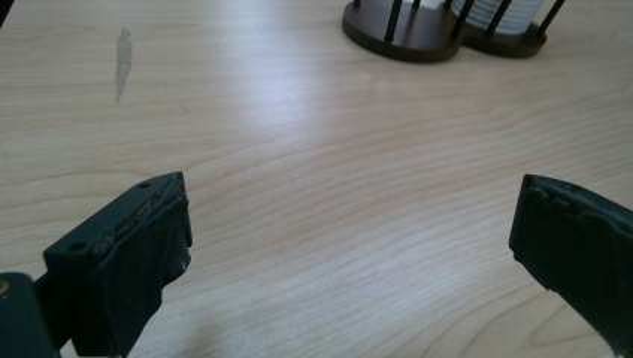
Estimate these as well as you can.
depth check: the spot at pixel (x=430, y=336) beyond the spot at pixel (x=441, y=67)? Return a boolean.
False
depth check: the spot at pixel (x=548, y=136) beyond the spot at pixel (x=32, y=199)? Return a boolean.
True
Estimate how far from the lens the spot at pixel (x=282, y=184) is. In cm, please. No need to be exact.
Looks like 16 centimetres.
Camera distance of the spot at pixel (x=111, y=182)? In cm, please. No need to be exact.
Approximately 15 centimetres.
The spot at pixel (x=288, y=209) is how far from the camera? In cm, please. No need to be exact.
Around 15 centimetres.
